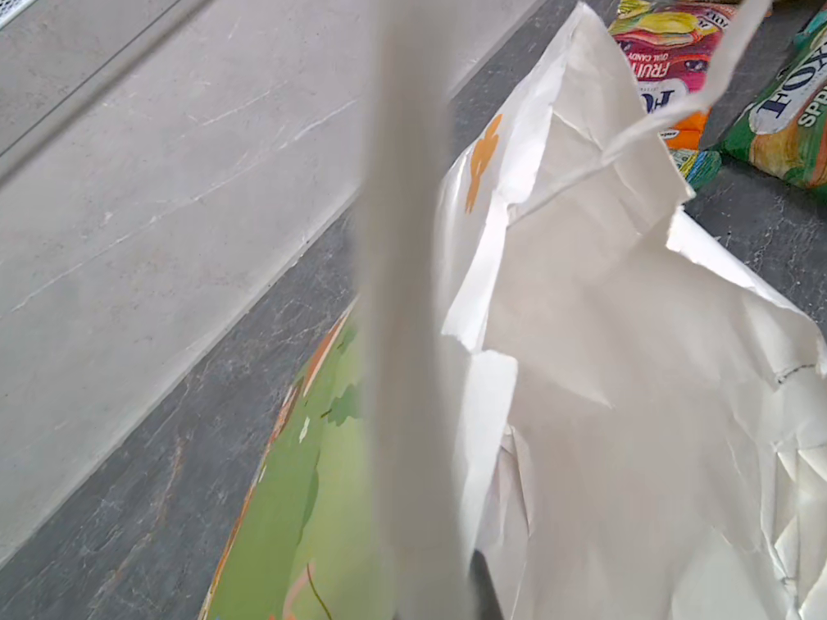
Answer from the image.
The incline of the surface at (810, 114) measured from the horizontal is 21 degrees.
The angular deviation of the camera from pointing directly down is 45 degrees.
